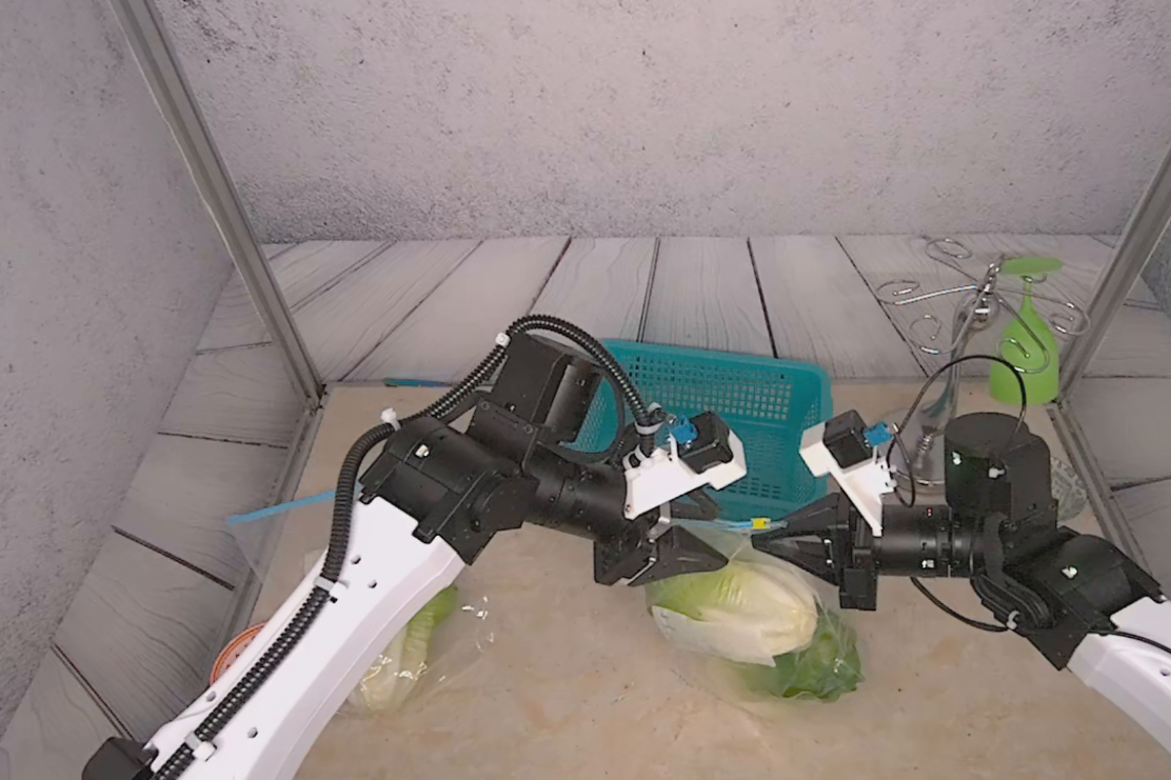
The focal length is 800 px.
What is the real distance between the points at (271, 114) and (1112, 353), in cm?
117.6
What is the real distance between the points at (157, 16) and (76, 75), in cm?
13.7
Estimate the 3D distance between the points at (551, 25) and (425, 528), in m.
0.666
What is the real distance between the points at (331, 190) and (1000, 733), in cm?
104.1
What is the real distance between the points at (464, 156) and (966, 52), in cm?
60.1
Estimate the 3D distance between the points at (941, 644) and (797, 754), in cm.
22.8
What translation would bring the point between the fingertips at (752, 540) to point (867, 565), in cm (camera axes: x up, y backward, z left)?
-0.9, 7.9, -7.4
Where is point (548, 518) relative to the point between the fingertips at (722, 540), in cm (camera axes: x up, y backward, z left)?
2.6, 8.2, 13.0
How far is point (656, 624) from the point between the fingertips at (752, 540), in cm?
19.9
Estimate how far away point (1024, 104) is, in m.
0.943
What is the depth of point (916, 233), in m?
1.082
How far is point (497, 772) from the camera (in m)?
0.865
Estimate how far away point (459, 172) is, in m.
1.009
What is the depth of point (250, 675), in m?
0.420
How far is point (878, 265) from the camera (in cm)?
111.9
